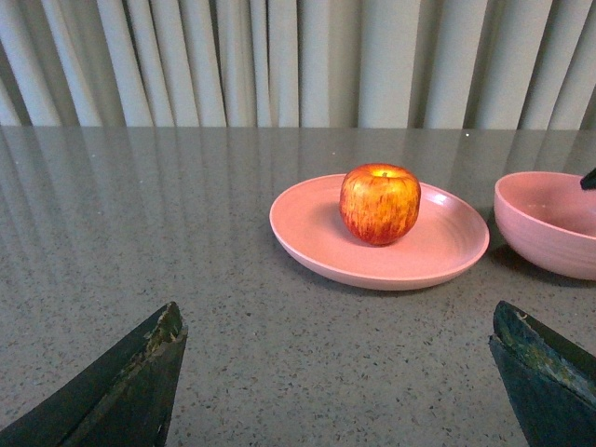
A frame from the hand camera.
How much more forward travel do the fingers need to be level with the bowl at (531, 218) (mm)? Looks like 156mm.
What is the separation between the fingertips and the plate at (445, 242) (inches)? I estimate 10.2in.
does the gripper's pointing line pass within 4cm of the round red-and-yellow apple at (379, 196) Nope
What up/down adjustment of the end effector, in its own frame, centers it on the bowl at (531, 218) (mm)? It's 57mm down.
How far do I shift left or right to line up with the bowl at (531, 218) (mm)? 159mm right, approximately.
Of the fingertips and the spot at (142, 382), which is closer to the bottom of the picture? The spot at (142, 382) is nearer the bottom of the picture than the fingertips.
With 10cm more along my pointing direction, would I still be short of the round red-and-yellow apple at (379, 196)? Yep
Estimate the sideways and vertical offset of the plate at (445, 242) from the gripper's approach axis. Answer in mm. Move 123mm right and 106mm down.
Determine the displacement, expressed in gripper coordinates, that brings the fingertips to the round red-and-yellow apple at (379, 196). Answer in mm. Go 56mm right, 54mm down and 188mm forward.
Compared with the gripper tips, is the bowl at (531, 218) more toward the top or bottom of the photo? The bowl at (531, 218) is closer to the top edge than the gripper tips.
